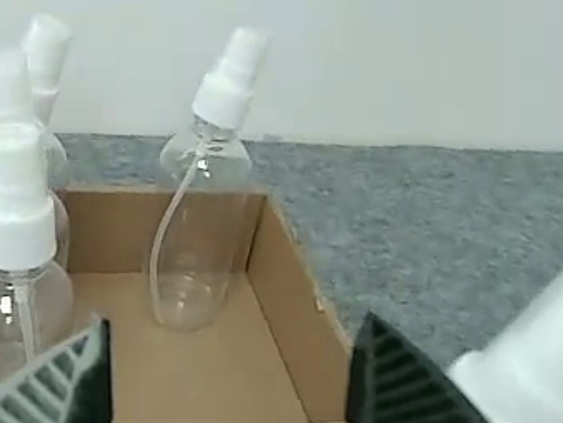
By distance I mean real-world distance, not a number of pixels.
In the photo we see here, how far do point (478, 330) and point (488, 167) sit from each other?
0.210 m

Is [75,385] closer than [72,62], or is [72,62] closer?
[75,385]

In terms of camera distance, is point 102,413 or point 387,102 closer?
point 102,413

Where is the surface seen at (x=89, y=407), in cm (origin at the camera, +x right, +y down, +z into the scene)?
(-2.8, 2.8, 10.6)

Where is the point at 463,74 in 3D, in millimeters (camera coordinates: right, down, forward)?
(136, -103, 586)

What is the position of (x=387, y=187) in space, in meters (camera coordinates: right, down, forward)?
(0.075, -0.017, 0.546)

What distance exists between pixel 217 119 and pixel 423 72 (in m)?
0.296

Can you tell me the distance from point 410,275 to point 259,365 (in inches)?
5.27

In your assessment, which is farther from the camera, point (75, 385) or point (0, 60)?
point (0, 60)

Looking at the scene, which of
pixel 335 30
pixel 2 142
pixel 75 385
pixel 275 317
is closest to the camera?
pixel 75 385

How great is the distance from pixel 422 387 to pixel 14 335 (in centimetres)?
17.0

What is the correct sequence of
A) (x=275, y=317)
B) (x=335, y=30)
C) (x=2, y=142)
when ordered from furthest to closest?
(x=335, y=30) > (x=275, y=317) > (x=2, y=142)

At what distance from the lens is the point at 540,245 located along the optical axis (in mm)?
529

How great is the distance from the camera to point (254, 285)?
412 millimetres

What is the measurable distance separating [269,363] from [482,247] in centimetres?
20.1

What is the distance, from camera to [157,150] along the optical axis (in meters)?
0.519

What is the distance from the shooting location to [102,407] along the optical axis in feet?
0.375

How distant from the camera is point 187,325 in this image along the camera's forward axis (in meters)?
0.374

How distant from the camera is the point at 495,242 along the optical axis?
0.517 meters

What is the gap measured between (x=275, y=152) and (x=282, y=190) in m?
0.052

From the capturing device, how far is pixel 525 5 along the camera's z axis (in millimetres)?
567

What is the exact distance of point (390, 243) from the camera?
485 millimetres

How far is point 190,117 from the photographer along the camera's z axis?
540mm
